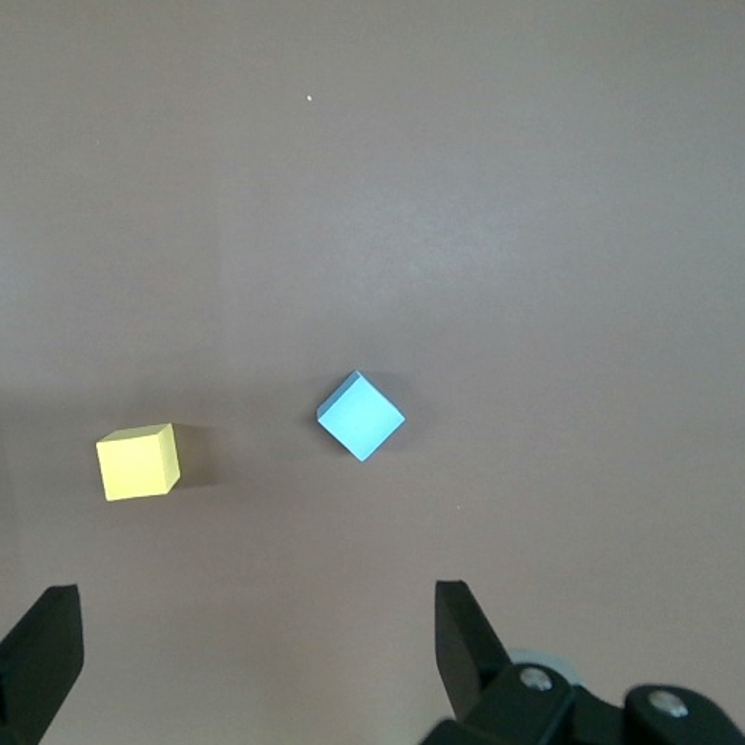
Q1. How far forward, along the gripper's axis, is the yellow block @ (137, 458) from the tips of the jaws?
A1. 41.9 centimetres.

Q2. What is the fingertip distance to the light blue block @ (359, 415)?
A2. 41.9 centimetres.

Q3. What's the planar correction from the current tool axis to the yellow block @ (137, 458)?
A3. Left by 14.3 centimetres / down by 7.1 centimetres.

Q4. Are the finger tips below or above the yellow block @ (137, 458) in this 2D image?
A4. Below.

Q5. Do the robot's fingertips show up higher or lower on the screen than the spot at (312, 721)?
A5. Higher.

